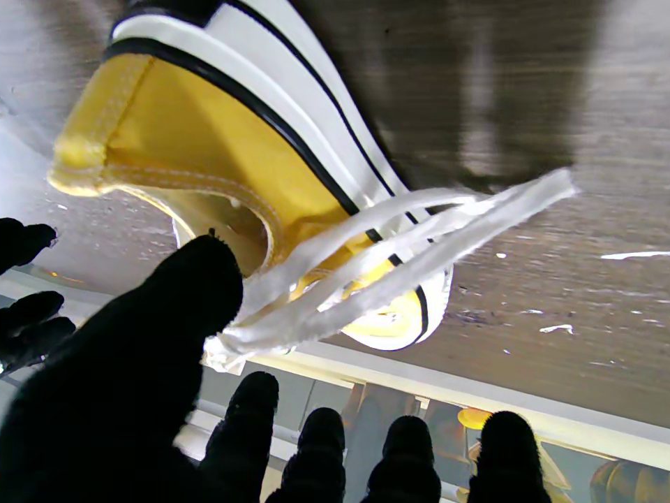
> Is pixel [429, 174] less than 79 mm away from where the picture was taken?
nope
> How far into the scene is pixel [528, 409], counting from the camera in mm? Roughly is fine. Just the number.
487
> What's the range from the camera to pixel [271, 213] in mm? Roughly is fine. Just the number.
121
> Estimate the distance from the camera to pixel [506, 401]. Measure in mm. Roughly is fine. Just the number.
498
> Which of pixel [582, 460] or pixel [458, 189] is the shorter distance from the camera?
pixel [458, 189]
> Is pixel [287, 424] less than 900 mm from the camera?
yep
> How far is pixel [506, 401] to pixel [528, 409] in mm? Roughly is fine. Just the number.
26
